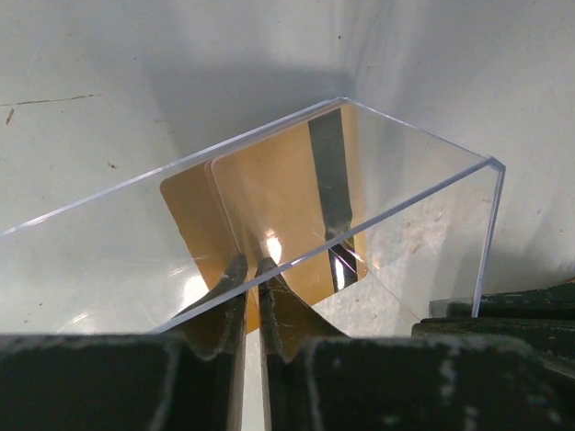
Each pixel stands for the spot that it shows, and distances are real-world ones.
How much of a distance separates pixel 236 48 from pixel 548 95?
0.12 meters

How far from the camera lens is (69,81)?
4.69 inches

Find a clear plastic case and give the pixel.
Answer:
(418,207)

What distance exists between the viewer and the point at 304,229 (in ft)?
0.53

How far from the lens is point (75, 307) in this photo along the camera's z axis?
0.17 metres

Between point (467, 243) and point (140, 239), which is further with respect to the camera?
point (467, 243)

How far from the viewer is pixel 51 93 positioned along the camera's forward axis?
12.0 centimetres

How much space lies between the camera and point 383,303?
0.21 metres

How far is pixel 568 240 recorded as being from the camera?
0.21 metres

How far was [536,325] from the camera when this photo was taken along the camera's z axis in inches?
4.36

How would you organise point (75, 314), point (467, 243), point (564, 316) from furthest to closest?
point (467, 243) → point (75, 314) → point (564, 316)

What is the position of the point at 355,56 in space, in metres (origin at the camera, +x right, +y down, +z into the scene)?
(0.022, -0.053, 0.133)

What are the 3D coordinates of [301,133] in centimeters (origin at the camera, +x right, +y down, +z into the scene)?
(0.5, -2.9, 14.3)

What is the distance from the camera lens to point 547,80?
0.15 metres

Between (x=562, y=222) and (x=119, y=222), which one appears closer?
(x=119, y=222)

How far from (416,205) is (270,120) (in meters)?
0.08

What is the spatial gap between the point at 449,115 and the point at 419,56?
28mm

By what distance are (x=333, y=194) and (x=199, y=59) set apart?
0.07m
